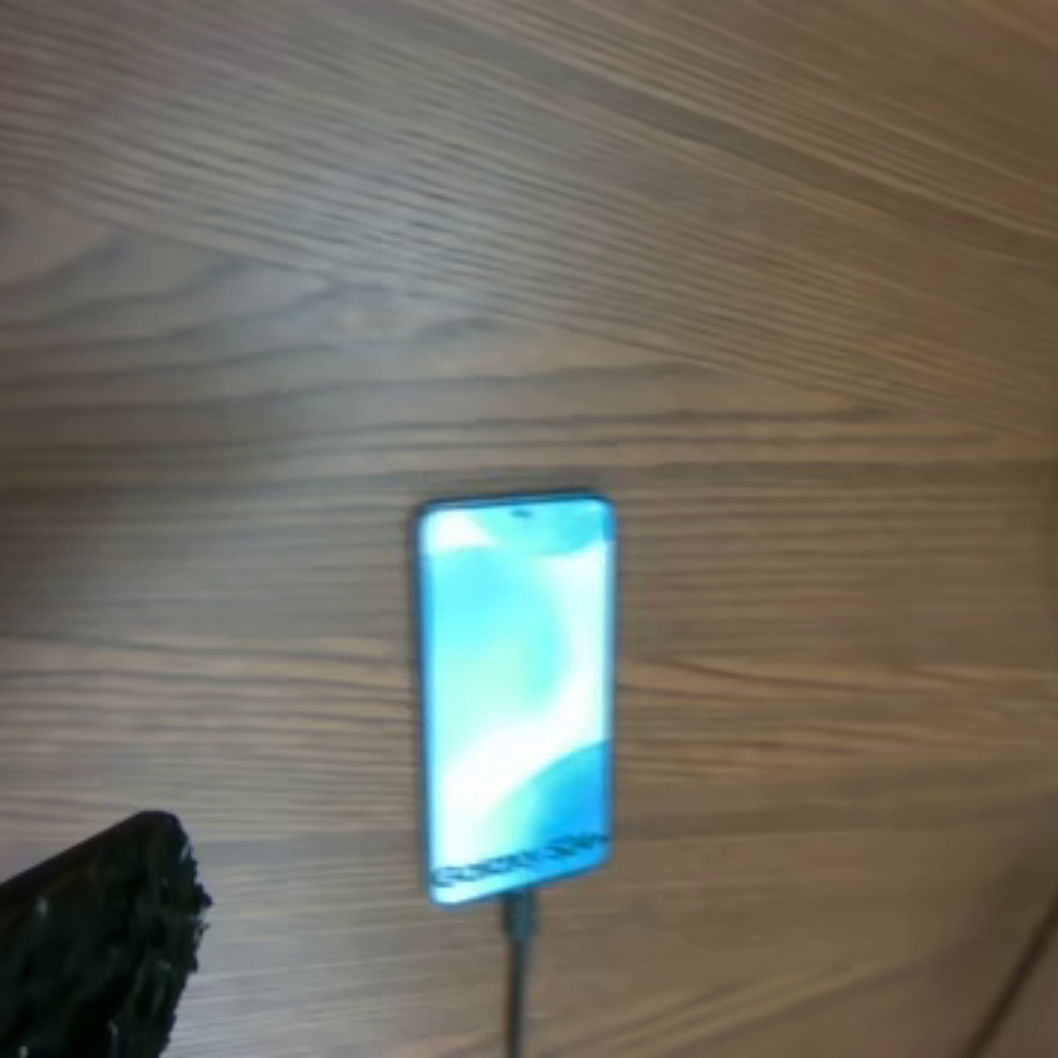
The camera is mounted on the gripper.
the phone distance from lens: 35.1 centimetres
the phone breadth: 7.5 centimetres
